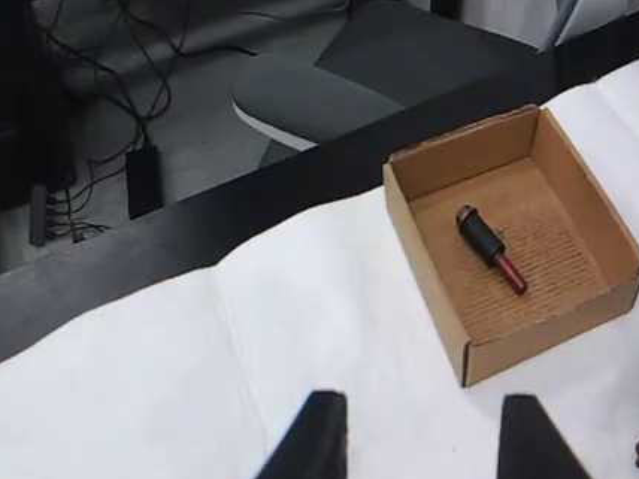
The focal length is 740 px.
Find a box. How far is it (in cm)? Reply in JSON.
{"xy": [596, 299], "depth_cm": 48.6}
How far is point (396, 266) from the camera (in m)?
0.544
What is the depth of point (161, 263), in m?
0.534
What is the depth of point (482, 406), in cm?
47.5
